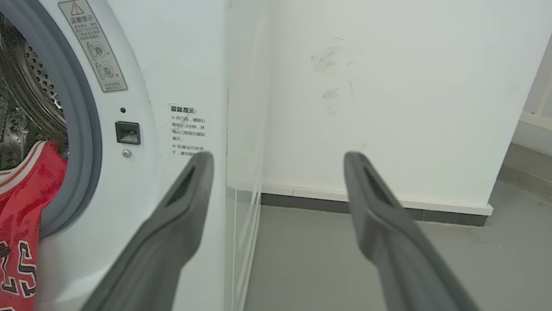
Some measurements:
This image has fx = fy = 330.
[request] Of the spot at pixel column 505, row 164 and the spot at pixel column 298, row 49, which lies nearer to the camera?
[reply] spot at pixel column 298, row 49
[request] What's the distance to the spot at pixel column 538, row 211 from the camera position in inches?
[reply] 45.5
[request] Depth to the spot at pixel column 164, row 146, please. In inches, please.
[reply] 11.8
